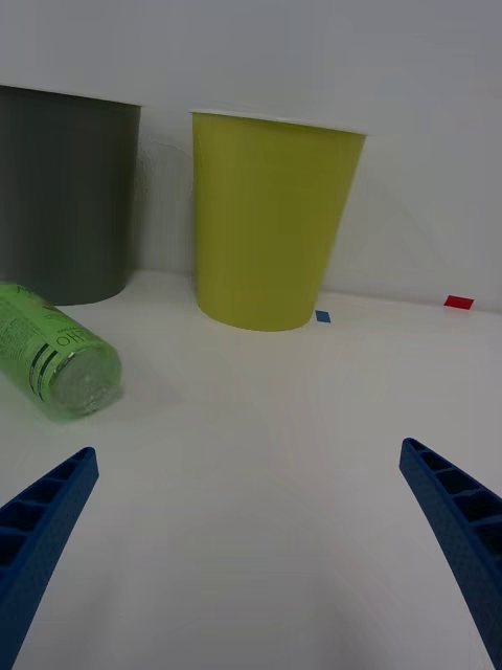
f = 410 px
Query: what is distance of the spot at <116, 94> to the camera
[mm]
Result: 535
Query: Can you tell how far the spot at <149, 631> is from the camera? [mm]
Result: 193
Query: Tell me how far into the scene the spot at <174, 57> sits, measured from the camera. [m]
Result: 0.515
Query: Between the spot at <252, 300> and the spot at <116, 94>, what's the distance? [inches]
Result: 13.1
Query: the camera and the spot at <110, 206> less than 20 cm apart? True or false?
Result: False
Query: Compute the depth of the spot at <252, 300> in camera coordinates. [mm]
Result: 481
